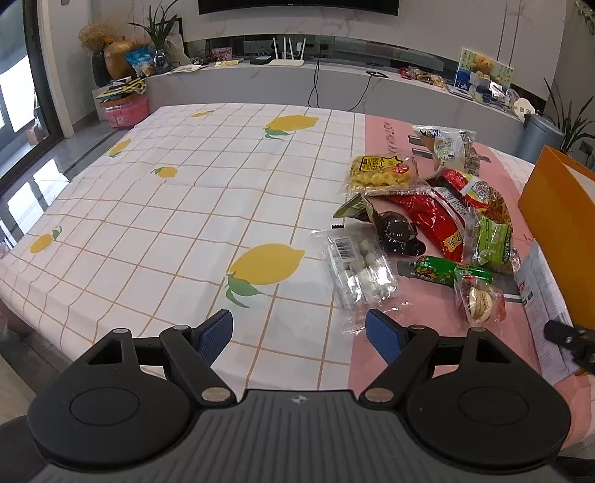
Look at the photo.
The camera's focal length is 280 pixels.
> Which is further into the scene, the surface at (402, 119) or the surface at (232, 129)?
The surface at (402, 119) is farther.
> How far back from the lens is the surface at (460, 142)? A rough figure will do.
Roughly 12 in from the viewpoint.
> Is the surface at (228, 60) more than 40 in from where the picture was taken?
Yep
> Can you tell how far the surface at (118, 201) is from the camera? A rough figure will do.
Estimated at 13 in.
> Is the surface at (321, 296) less than 7 in away from where the picture was taken?
Nope
> Tell me the distance between the camera and the surface at (401, 61). A rough figure will do.
52 in from the camera.
